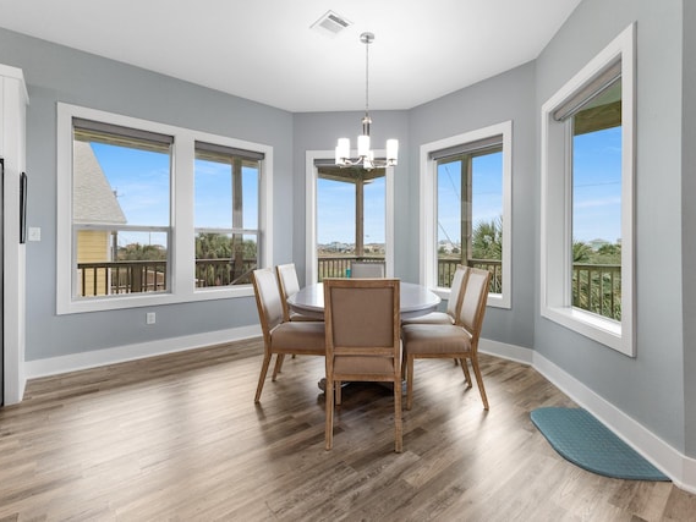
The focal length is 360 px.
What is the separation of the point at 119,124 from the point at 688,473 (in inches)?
186

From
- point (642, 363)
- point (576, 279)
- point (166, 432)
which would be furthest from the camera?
point (576, 279)

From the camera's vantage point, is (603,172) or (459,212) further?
(459,212)

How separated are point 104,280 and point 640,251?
171 inches

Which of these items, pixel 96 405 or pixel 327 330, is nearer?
pixel 327 330

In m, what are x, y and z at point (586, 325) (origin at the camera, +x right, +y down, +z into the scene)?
(1.61, 0.44, 2.34)

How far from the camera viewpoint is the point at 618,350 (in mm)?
2006

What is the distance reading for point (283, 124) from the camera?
14.9 ft

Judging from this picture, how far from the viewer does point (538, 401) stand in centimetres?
247

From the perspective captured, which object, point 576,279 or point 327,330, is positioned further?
point 576,279

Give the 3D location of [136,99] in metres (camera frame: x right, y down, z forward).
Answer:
(-2.02, -1.55, 3.55)

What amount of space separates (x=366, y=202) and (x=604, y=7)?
3.00 m

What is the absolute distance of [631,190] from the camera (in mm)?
1915

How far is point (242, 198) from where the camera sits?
4434mm

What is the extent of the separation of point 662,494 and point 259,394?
88.9 inches

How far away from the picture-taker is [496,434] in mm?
2052

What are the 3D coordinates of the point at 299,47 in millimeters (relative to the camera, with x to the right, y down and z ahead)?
(-414, -1848, 3117)

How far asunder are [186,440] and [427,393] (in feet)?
5.31

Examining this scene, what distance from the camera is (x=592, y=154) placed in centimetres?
266

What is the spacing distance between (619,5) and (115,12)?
338 cm

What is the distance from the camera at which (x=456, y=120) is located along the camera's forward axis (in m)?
3.87

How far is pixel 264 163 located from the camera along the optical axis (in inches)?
176

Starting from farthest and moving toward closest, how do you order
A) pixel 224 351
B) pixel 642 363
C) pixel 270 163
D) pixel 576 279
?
pixel 270 163 > pixel 224 351 > pixel 576 279 > pixel 642 363
